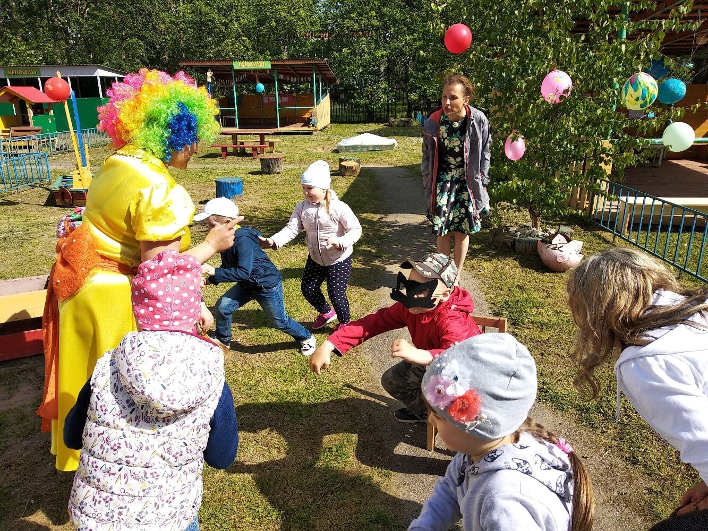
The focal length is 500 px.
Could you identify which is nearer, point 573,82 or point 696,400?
point 696,400

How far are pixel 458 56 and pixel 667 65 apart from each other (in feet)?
9.27

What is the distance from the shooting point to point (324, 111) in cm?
2509

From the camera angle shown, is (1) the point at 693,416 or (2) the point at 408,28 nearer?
(1) the point at 693,416

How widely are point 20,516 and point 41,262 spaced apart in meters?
5.08

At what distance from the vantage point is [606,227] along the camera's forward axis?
766cm

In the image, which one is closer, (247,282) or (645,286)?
(645,286)

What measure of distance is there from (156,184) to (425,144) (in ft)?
12.0

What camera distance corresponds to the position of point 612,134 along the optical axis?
20.8 ft

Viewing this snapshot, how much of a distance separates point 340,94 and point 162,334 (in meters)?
30.1

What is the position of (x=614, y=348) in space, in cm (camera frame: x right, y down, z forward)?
(100, 32, 191)

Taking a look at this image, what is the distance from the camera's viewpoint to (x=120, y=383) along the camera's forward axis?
177 cm

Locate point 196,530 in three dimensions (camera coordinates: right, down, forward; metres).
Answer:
(-0.66, 1.11, 2.09)

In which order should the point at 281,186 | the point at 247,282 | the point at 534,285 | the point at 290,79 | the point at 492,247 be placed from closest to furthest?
the point at 247,282 < the point at 534,285 < the point at 492,247 < the point at 281,186 < the point at 290,79

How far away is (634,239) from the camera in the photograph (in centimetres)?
728

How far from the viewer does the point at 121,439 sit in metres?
1.76

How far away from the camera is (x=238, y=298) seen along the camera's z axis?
4.29 metres

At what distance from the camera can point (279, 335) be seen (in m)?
4.85

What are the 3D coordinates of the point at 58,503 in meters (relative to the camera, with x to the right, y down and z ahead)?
(-1.72, 1.38, 2.89)

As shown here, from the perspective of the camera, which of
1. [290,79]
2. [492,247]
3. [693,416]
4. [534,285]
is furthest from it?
[290,79]

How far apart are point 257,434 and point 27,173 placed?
12.7m

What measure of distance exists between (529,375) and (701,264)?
6126 millimetres

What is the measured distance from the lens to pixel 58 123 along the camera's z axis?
24500 millimetres
